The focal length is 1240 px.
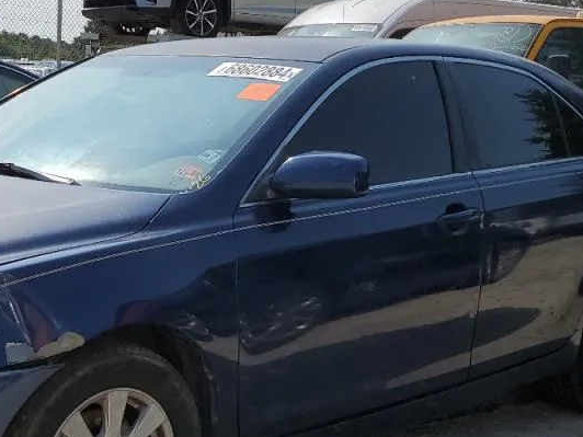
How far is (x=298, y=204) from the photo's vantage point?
14.0 ft

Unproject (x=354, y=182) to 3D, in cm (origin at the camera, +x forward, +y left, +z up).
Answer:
(414, -20, 12)

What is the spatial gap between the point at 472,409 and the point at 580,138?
1.35 meters

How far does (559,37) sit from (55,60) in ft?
32.8

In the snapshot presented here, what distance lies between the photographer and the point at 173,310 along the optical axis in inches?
147

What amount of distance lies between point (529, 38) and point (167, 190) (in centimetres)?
739

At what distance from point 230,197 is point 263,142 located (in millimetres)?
286

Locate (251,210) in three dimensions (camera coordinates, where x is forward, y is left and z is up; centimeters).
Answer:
(410, 13, 2)

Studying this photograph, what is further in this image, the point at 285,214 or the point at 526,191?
the point at 526,191

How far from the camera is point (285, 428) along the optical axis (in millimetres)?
4207

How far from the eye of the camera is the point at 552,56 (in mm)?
10968

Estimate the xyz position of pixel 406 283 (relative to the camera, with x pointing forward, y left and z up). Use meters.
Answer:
(4.64, -0.42, -0.24)

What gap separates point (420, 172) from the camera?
4885 mm

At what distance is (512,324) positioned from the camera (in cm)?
526

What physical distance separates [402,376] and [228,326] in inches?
39.6

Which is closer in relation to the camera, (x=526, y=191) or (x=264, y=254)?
(x=264, y=254)

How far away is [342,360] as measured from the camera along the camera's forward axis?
4365 mm

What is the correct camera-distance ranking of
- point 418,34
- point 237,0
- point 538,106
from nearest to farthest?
point 538,106
point 418,34
point 237,0

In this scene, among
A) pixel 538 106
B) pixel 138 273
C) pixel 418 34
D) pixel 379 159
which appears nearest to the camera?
pixel 138 273

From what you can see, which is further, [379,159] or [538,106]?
[538,106]

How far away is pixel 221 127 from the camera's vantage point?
14.2 ft

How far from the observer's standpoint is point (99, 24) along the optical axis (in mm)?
16452

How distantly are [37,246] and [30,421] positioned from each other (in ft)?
1.72
